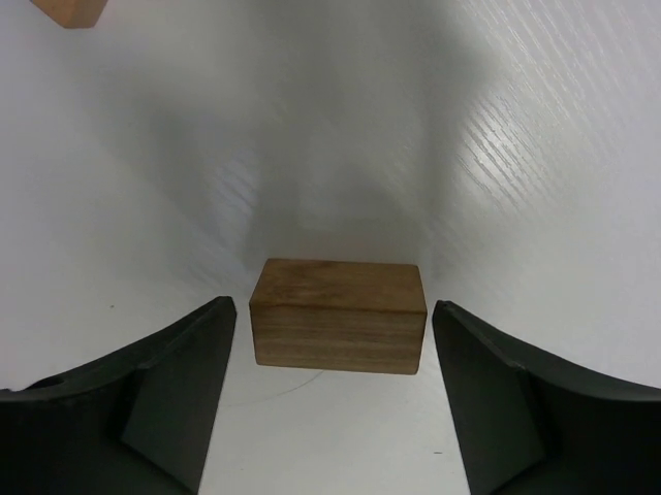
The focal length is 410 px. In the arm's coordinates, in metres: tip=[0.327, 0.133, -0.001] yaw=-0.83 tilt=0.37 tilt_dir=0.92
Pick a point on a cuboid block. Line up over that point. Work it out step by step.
Cuboid block: pixel (340, 328)
Where the gripper would land: (330, 311)
Gap right in the image ≈ 0.004 m
Gap up in the image ≈ 0.003 m
Image right, in the arm's axes = (cos(yaw), sin(yaw)) = (cos(-0.83), sin(-0.83)) = (0.675, -0.738)
Image up, in the arm's axes = (-sin(yaw), cos(yaw)) = (0.738, 0.675)
Move = gap right * image right + gap up * image up = 0.004 * (0.675, -0.738) + 0.003 * (0.738, 0.675) = (0.005, -0.001) m
Target = tip + move = (0.327, 0.133) + (0.005, -0.001) = (0.332, 0.132) m
Length of the move = sqrt(0.005^2 + (-0.001)^2) = 0.005 m
Lined up before moving (within 0.02 m)? 0.005 < 0.02, so yes
